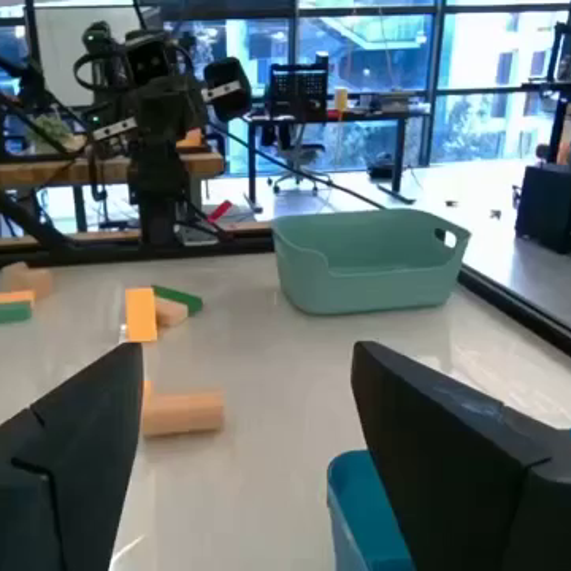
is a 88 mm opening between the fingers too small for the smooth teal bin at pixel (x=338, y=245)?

yes

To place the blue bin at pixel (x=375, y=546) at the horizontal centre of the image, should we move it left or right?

left

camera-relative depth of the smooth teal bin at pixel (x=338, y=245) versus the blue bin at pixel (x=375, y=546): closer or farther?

farther

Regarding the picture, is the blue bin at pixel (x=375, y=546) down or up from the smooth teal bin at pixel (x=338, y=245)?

down

